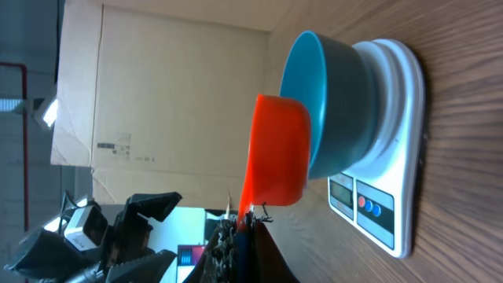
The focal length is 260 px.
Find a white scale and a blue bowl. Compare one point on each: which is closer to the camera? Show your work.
White scale: pixel (376, 183), depth ~ 26.6 cm
Blue bowl: pixel (325, 81), depth ~ 21.1 cm
Depths: 21.1 < 26.6
Answer: blue bowl
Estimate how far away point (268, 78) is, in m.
0.983
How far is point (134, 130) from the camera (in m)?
1.082
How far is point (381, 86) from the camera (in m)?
0.235
